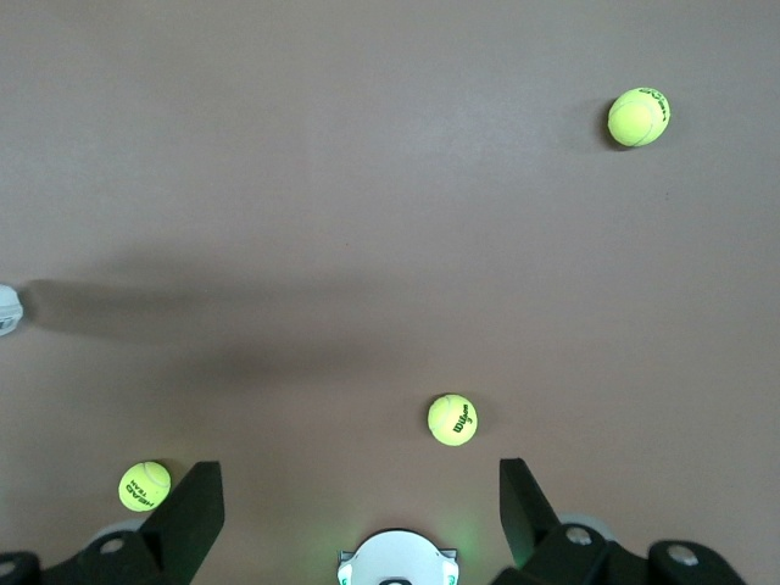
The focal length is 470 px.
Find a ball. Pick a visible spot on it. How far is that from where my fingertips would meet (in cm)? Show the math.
Where the fingertips would meet: pixel (361, 466), depth ≈ 16.4 cm
Ball: pixel (640, 115), depth ≈ 54.4 cm
Forward = object depth − fingertip depth = 54.4 − 16.4 = 38.0 cm
Right of the fingertips ≈ 29.9 cm
Down from the fingertips ≈ -26.8 cm
Straight-line distance = √(forward² + right² + down²) = √(38.0² + 29.9² + (-26.8)²) = 55.3 cm
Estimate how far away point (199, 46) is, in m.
0.594
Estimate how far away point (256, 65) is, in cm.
59.7
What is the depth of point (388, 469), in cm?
71.2
